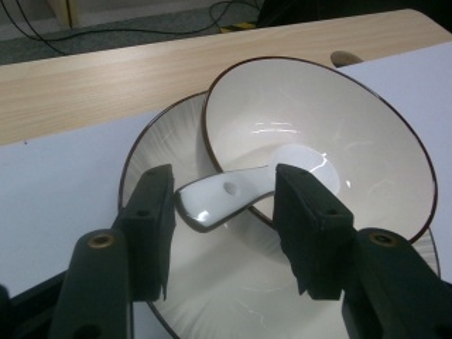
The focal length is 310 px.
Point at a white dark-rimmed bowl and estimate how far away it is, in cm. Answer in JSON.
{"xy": [283, 102], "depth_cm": 18.2}
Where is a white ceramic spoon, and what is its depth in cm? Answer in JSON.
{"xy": [221, 194], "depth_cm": 9.5}
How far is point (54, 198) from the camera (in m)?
0.176
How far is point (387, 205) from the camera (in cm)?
15.4
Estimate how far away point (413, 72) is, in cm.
33.3
